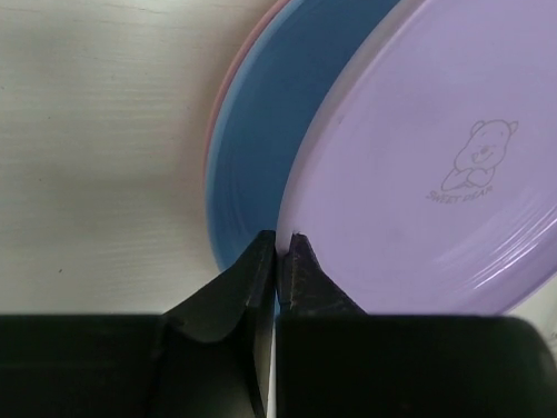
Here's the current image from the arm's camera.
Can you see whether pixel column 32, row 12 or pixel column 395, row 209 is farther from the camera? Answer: pixel column 395, row 209
